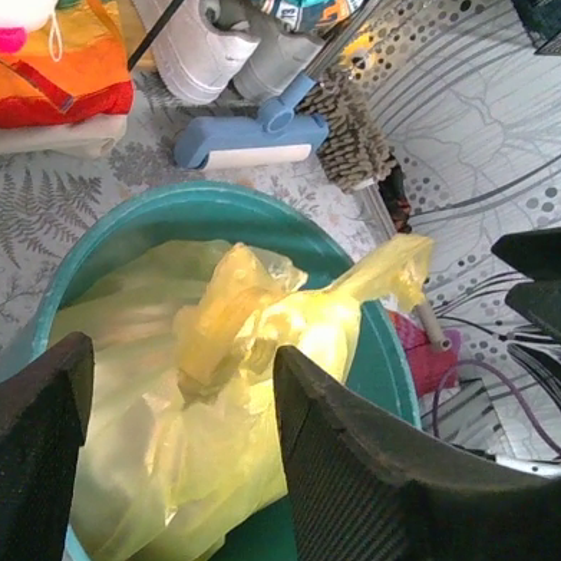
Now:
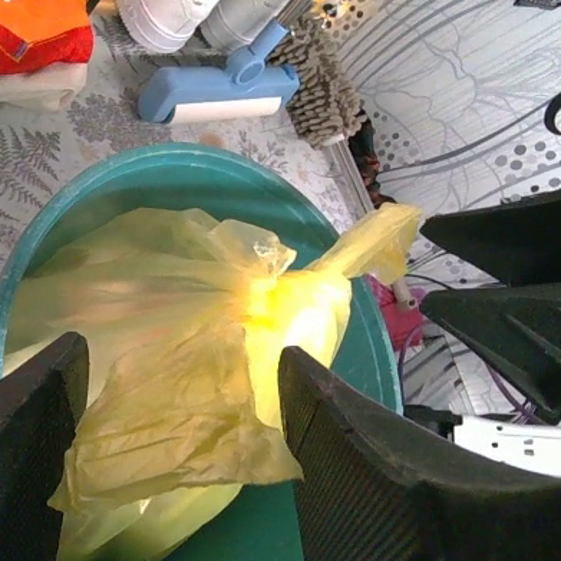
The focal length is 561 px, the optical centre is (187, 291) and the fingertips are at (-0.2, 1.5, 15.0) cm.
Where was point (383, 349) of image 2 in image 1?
[402, 377]
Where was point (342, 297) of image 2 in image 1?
[351, 316]
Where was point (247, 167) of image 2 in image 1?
[269, 203]
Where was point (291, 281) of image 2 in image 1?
[303, 301]
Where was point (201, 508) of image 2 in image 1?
[224, 523]
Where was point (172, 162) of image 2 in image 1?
[199, 198]
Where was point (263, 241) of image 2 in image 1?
[277, 265]
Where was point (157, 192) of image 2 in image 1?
[185, 226]
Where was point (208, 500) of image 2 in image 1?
[231, 514]
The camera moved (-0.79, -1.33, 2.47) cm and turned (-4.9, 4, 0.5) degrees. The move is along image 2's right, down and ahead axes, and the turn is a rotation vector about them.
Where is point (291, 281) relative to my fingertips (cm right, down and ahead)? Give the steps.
In image 1: (303, 301)
Lens distortion: small
Corrected for the turn = (303, 301) rotated by (4.9, -4, -0.5) degrees = (263, 252)
Shift in y = 252 - 281 = -29 px
Pixels from centre = 252 - 291 = -39 px
Depth = (focal length * move down - pixels from centre * move ahead) / shift = (561 * (-1.33) - (-39) * 2.47) / (-29) = (-746.13 - (-96.33)) / (-29) = -649.8 / (-29) = 22.4 cm
Right of the camera = (x - centre x) * depth / focal length = (291 - 187) * 22.4 / 561 = 4.2 cm
Down from the camera = (y - centre y) * depth / focal length = (281 - 291) * 22.4 / 561 = -0.4 cm
From the fingertips = (right, down, depth) - fingertips = (4.2, -0.4, 22.4) - (-0.2, 1.5, 15.0) = (4.4, -1.9, 7.4) cm
Between the fingers? no
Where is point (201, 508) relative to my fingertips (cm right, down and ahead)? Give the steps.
In image 1: (224, 523)
Lens distortion: small
Corrected for the turn = (224, 523) rotated by (4.9, -4, -0.5) degrees = (186, 468)
Shift in y = 468 - 508 = -40 px
Pixels from centre = 468 - 291 = 177 px
Depth = (focal length * move down - pixels from centre * move ahead) / shift = (561 * (-1.33) - 177 * 2.47) / (-40) = (-746.13 - 437.19) / (-40) = -1183.32 / (-40) = 29.6 cm
Right of the camera = (x - centre x) * depth / focal length = (201 - 187) * 29.6 / 561 = 0.7 cm
Down from the camera = (y - centre y) * depth / focal length = (508 - 291) * 29.6 / 561 = 11.4 cm
From the fingertips = (right, down, depth) - fingertips = (0.7, 11.4, 29.6) - (-0.2, 1.5, 15.0) = (0.9, 9.9, 14.6) cm
Between the fingers? no
